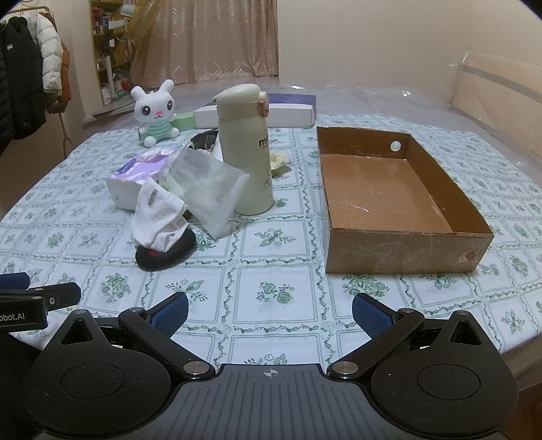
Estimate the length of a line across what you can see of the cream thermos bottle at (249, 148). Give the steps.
Actual size ≈ 6.3 cm
Edge pixels: (222, 153), (268, 146)
Size in the image = sqrt((268 - 222)^2 + (153 - 146)^2) = 47 px
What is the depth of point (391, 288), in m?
0.257
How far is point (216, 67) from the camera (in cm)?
185.0
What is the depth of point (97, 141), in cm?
73.6
